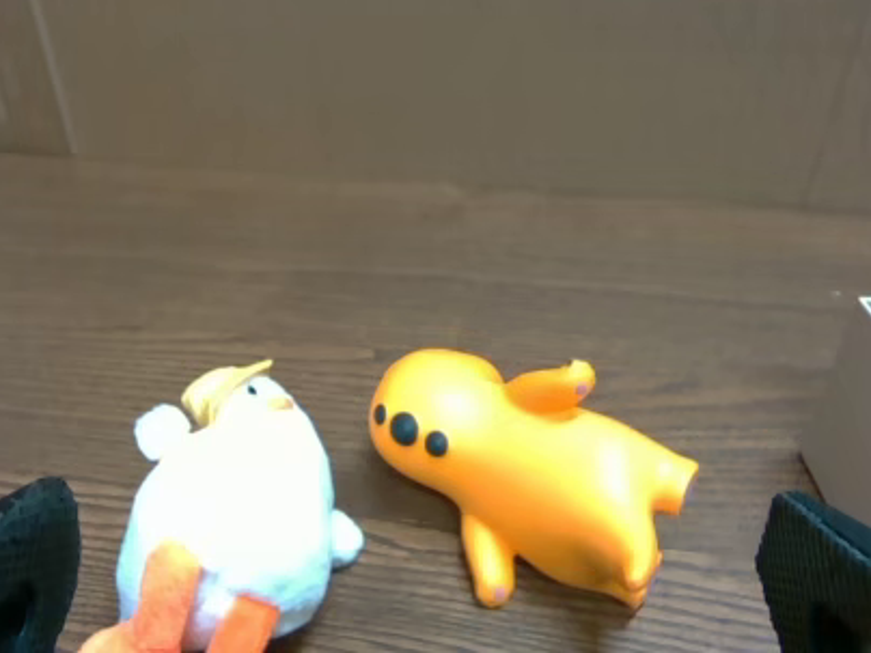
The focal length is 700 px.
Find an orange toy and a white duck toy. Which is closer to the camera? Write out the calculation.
Orange toy: at (542, 470), depth ≈ 26.3 cm
White duck toy: at (233, 511), depth ≈ 23.0 cm
Comparison: 23.0 < 26.3
Closer: white duck toy
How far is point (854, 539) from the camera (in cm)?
7.7
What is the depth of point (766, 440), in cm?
35.4
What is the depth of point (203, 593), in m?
0.22
